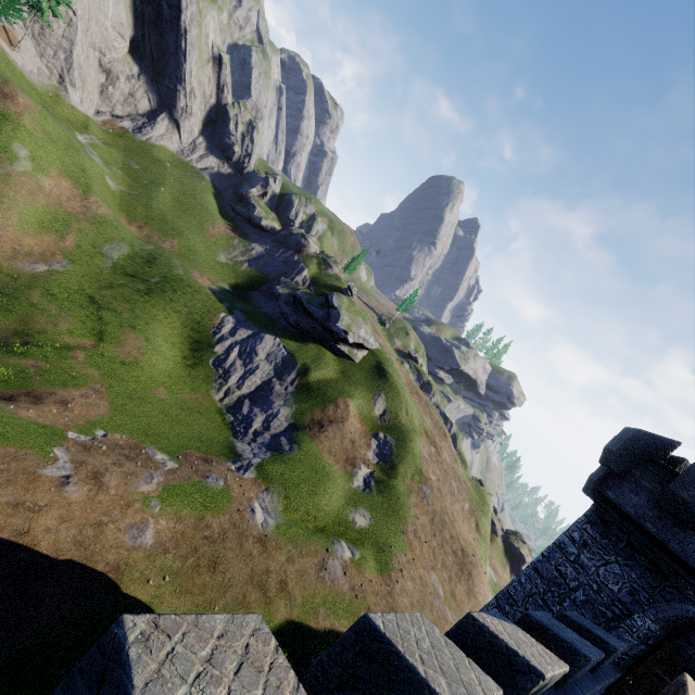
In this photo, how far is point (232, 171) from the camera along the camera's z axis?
241 feet

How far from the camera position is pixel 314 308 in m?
49.2

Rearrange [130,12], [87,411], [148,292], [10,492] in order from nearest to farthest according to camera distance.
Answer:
[10,492]
[87,411]
[148,292]
[130,12]

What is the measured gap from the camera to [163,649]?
2.53 metres

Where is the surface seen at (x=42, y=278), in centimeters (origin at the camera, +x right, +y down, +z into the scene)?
(-2928, -663, 3341)

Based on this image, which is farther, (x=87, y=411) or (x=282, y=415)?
(x=282, y=415)

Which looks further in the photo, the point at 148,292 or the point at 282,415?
the point at 148,292

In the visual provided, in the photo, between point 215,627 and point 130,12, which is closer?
point 215,627

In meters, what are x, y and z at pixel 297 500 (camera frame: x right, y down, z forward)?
(-4.04, 12.22, 27.83)

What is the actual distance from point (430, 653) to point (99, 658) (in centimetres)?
362

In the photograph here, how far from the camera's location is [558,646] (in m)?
7.46

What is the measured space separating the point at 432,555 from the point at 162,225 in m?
55.7

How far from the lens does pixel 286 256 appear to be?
2532 inches

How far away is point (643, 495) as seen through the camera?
479 inches

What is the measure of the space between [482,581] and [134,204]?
6508 centimetres

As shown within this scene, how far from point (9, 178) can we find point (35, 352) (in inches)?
855

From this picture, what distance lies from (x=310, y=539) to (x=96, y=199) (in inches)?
1877

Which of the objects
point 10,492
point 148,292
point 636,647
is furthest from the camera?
point 148,292

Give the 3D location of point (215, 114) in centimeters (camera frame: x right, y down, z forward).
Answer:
(-2693, -4755, 7094)

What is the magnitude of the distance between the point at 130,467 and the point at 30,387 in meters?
10.1

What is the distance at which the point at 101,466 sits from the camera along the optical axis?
63.4 feet

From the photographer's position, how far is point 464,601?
30.2 m

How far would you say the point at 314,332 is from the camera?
5016cm
